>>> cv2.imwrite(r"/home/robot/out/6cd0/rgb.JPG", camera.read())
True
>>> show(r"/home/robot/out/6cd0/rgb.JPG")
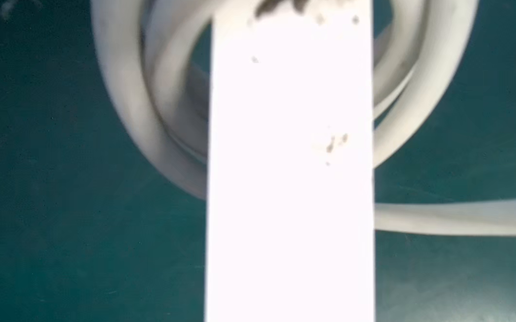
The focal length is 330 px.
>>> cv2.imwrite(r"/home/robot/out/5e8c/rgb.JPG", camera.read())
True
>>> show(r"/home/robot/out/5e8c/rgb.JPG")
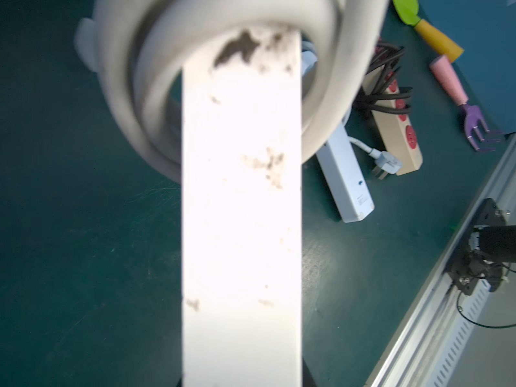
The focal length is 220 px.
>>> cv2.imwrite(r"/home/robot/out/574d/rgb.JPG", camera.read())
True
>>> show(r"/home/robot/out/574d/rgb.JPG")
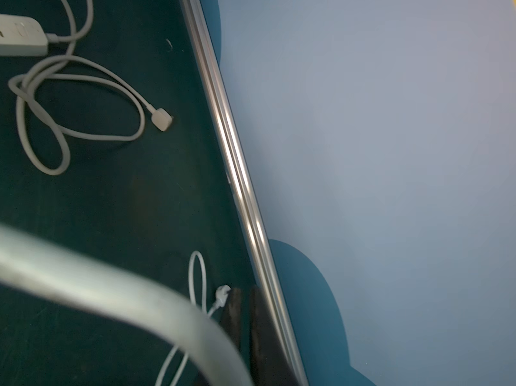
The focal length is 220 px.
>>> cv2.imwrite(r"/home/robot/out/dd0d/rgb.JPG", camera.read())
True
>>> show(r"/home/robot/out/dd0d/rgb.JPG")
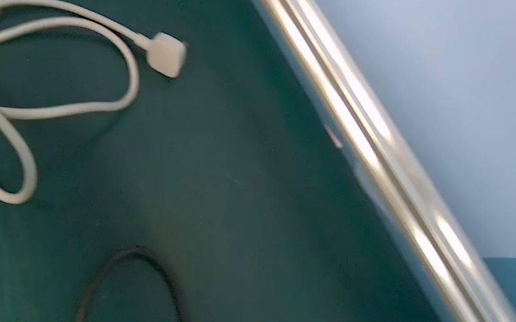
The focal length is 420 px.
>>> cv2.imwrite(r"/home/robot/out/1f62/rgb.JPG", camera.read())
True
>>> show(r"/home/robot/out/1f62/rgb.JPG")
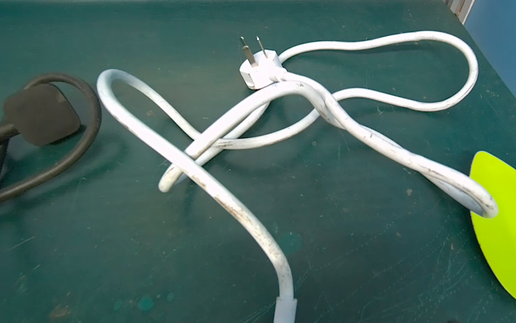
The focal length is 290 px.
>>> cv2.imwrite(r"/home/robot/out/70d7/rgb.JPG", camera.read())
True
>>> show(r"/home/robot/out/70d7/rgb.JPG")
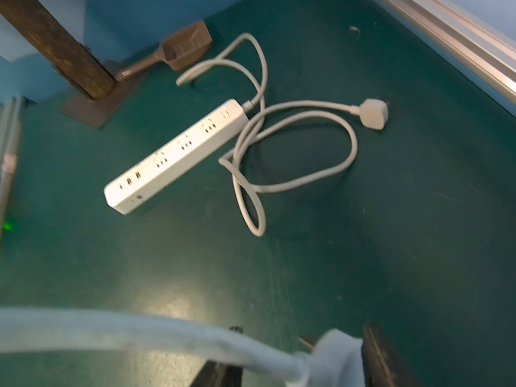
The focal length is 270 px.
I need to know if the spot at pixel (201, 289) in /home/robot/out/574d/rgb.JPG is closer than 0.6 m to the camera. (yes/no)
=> Yes.
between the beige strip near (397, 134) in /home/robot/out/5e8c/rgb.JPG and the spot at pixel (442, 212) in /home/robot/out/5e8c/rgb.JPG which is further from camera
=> That's the spot at pixel (442, 212) in /home/robot/out/5e8c/rgb.JPG.
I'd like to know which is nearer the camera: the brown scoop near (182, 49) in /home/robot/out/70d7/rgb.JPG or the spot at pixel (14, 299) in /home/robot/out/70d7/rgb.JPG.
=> Closer: the spot at pixel (14, 299) in /home/robot/out/70d7/rgb.JPG
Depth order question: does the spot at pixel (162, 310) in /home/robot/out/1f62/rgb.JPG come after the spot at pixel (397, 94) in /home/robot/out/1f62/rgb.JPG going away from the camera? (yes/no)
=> No.
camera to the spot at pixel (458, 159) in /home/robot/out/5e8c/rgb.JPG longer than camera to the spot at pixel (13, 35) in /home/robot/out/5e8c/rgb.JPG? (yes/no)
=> Yes.
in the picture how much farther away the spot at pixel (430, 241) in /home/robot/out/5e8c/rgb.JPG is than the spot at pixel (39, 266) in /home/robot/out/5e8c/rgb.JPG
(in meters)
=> My estimate is 0.209 m.
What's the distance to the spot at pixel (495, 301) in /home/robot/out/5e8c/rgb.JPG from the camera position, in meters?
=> 0.450 m.
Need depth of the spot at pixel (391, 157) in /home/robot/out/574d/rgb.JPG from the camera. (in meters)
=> It's roughly 0.338 m from the lens.
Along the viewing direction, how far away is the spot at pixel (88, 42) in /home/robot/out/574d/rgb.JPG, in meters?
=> Maybe 0.358 m.
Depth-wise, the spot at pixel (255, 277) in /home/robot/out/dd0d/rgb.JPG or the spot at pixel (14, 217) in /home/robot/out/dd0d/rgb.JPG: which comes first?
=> Closer: the spot at pixel (14, 217) in /home/robot/out/dd0d/rgb.JPG
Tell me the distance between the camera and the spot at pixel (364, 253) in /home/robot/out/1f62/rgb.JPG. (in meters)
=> 0.175 m or so.
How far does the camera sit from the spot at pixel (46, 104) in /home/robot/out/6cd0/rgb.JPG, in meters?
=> The spot at pixel (46, 104) in /home/robot/out/6cd0/rgb.JPG sits about 0.284 m away.
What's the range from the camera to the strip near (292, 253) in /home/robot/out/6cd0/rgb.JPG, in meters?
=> Estimated at 0.053 m.
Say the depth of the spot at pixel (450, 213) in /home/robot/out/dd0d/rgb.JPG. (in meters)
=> About 0.398 m from the camera.
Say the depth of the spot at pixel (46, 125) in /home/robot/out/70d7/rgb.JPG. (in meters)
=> The camera is 0.611 m from the spot at pixel (46, 125) in /home/robot/out/70d7/rgb.JPG.
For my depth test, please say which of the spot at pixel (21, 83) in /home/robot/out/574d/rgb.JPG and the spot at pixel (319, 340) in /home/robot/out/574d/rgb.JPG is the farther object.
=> Farther: the spot at pixel (319, 340) in /home/robot/out/574d/rgb.JPG
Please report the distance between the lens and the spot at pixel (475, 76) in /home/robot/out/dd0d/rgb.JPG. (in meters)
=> Looks like 0.387 m.
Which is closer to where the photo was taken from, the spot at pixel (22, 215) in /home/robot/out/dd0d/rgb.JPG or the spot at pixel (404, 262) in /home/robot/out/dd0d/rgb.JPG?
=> It looks like the spot at pixel (22, 215) in /home/robot/out/dd0d/rgb.JPG is nearer.
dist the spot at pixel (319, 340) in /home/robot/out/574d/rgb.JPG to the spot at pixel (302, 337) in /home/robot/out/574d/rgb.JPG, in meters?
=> It's about 0.038 m.
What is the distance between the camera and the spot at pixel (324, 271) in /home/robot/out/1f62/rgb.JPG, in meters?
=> Looks like 0.172 m.
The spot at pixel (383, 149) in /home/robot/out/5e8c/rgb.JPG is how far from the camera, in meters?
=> Estimated at 0.393 m.
